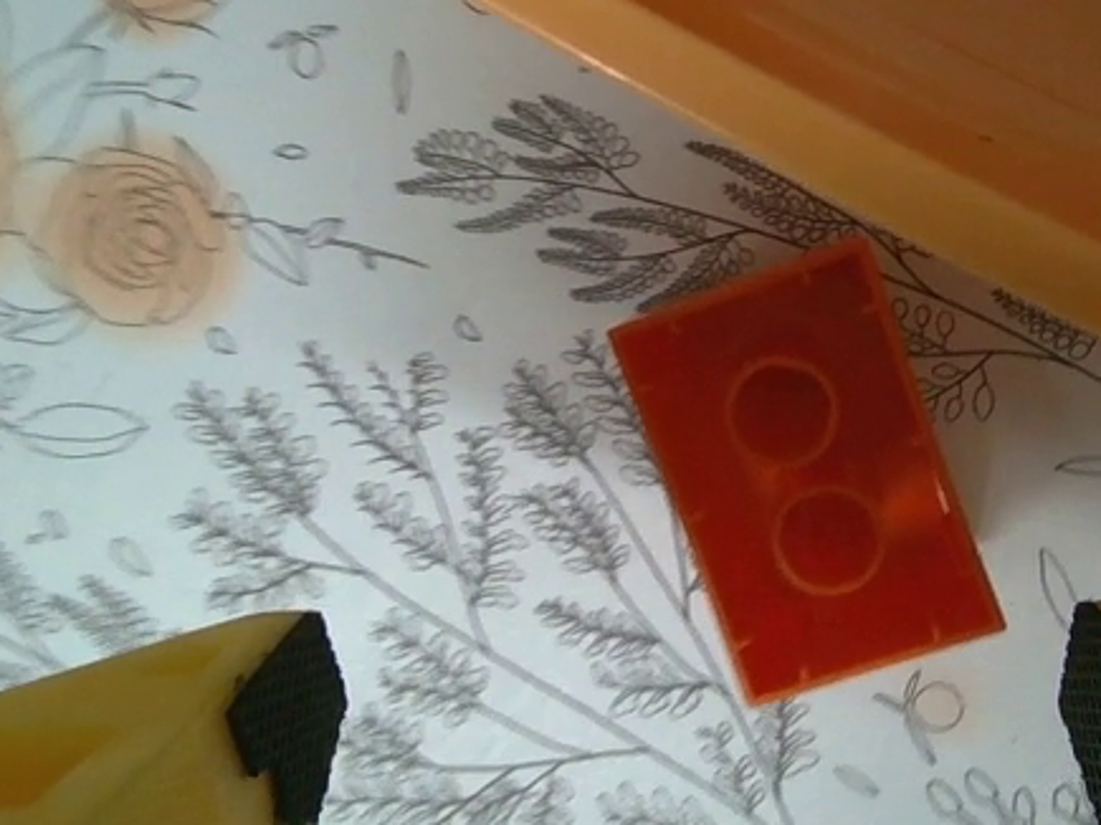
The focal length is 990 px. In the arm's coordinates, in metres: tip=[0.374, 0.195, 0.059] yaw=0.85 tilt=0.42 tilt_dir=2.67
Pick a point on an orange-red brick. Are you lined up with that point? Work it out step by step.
Orange-red brick: pixel (806, 469)
Where the gripper would land: (722, 577)
Gap right in the image ≈ 0.010 m
Gap up in the image ≈ 0.013 m
Image right, in the arm's axes = (cos(yaw), sin(yaw)) = (cos(0.85), sin(0.85)) = (0.660, 0.751)
Image up, in the arm's axes = (-sin(yaw), cos(yaw)) = (-0.751, 0.660)
Move = gap right · image right + gap up · image up = 0.010 · (0.660, 0.751) + 0.013 · (-0.751, 0.660) = (-0.003, 0.016) m
Goal = tip + move = (0.374, 0.195) + (-0.003, 0.016) = (0.371, 0.211) m
Length of the move = √((-0.003)² + 0.016²) = 0.016 m
Lined up (within 0.02 m)? 0.016 < 0.02, so yes
